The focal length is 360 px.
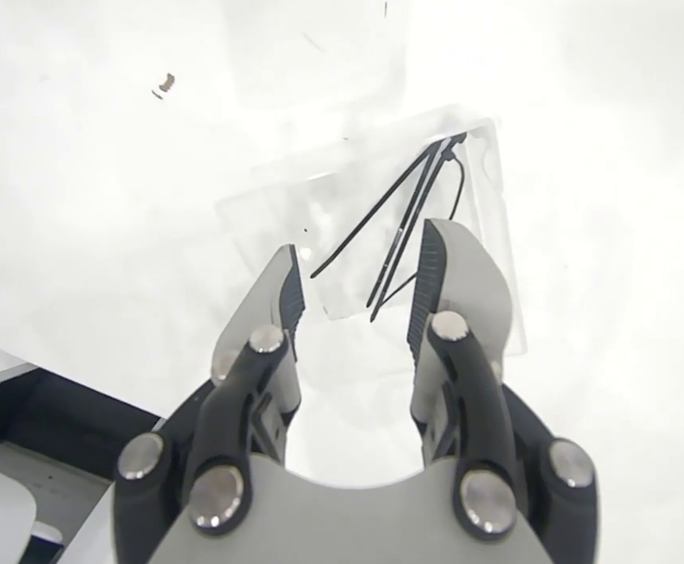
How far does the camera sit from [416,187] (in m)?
0.148

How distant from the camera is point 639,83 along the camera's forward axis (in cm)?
11.9

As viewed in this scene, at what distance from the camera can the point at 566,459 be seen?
66 mm

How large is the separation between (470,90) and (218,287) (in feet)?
0.489

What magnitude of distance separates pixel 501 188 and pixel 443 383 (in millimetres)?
101

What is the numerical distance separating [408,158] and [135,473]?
0.425ft

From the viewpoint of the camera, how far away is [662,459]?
22.6cm

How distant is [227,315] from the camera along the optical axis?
19.8cm

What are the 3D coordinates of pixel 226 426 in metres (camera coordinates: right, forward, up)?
(-0.022, 0.071, -0.027)

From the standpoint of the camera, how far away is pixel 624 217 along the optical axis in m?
0.146

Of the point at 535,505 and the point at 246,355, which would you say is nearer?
the point at 535,505

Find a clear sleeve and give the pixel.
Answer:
(284, 204)

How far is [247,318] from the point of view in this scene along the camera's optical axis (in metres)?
0.097

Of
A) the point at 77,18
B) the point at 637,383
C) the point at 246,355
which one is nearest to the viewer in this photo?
the point at 246,355

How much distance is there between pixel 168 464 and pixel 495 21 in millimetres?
158

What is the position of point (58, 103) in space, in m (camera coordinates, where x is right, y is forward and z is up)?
(-0.117, 0.144, 0.075)

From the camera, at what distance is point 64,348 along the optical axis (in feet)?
0.741

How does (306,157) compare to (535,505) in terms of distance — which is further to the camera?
(306,157)
